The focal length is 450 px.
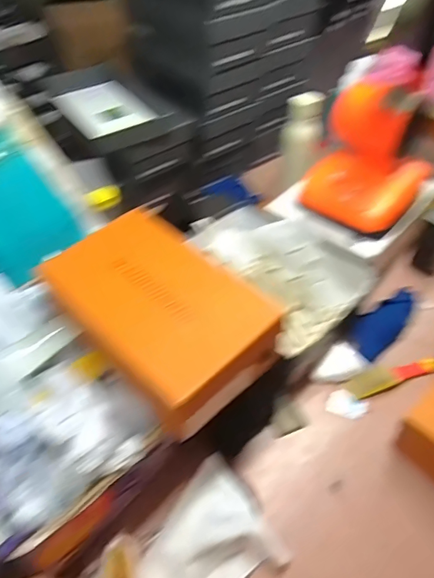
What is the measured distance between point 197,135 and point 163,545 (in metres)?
0.765

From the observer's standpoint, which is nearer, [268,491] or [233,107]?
[268,491]

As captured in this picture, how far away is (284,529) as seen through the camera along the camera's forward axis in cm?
58.5

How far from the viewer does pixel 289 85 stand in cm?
110.1

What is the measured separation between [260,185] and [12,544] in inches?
33.62

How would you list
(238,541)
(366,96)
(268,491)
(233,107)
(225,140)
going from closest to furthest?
(238,541)
(268,491)
(366,96)
(233,107)
(225,140)

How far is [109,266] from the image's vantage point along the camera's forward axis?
566 mm

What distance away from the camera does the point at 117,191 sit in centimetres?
76.4

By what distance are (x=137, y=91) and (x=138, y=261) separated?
595mm

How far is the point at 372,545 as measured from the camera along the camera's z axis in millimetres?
582

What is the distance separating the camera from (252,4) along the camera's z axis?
81.0 centimetres

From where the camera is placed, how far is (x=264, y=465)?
0.628 m

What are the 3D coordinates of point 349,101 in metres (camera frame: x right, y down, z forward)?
(0.221, -0.314, 0.754)

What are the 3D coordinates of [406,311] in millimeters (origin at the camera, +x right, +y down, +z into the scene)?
(327, 39, 779)

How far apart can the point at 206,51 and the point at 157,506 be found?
79.5cm

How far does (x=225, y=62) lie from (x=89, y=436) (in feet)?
2.452

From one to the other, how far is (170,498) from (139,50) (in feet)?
2.859

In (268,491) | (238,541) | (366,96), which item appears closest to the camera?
(238,541)

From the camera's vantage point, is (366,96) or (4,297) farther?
(366,96)

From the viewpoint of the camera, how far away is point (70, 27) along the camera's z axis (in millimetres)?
2402

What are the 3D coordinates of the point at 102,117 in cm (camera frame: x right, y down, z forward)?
(-23.4, -35.2, 92.2)

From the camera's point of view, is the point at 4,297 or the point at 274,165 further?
the point at 274,165

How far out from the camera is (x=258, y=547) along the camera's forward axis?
0.537 metres
